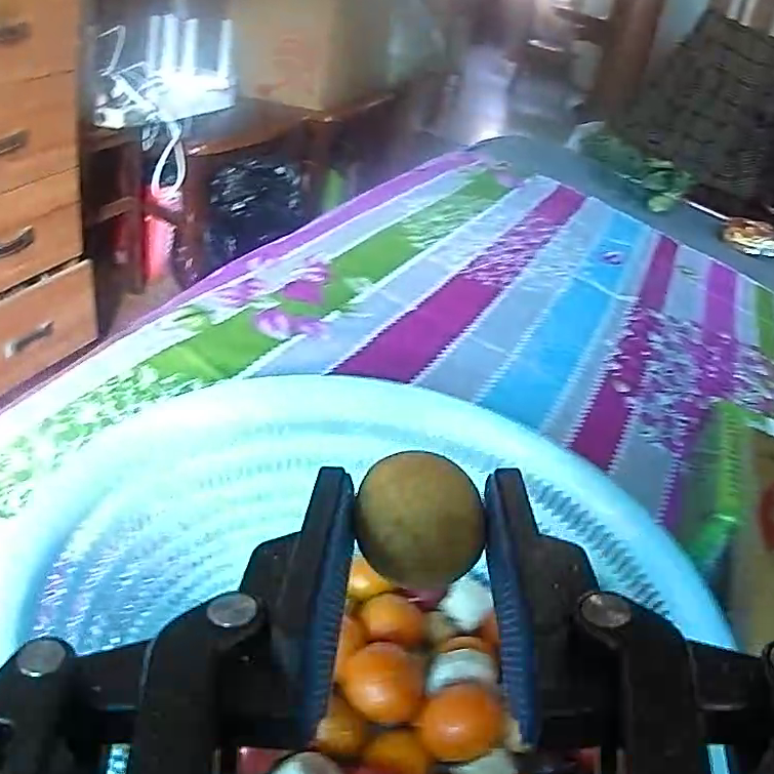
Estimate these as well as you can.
Would you say the round brown fruit at pixel (420, 532) is narrower than 5cm? Yes or no? Yes
With the round brown fruit at pixel (420, 532) as the reference, is the light blue basket at pixel (133, 510) to its left or right in the image? left
If the gripper picked up the round brown fruit at pixel (420, 532), would it bring it closer to the camera or farther from the camera to place it at the light blue basket at pixel (133, 510)? farther
